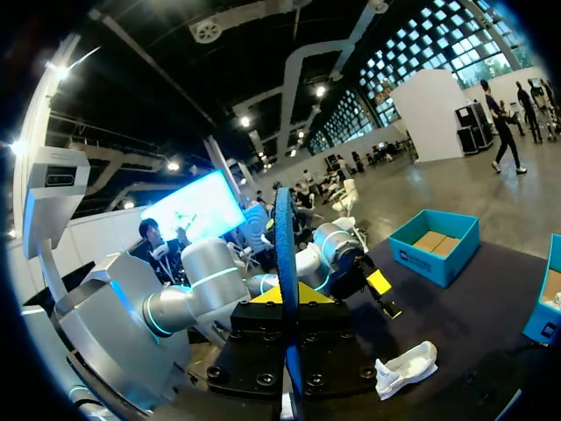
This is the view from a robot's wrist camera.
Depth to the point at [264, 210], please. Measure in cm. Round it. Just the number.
338
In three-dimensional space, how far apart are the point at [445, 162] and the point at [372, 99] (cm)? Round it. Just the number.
382
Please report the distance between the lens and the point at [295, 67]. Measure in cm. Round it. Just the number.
426
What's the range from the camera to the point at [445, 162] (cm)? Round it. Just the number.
371
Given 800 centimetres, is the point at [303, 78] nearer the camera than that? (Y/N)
Y
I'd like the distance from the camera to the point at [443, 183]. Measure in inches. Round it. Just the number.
111
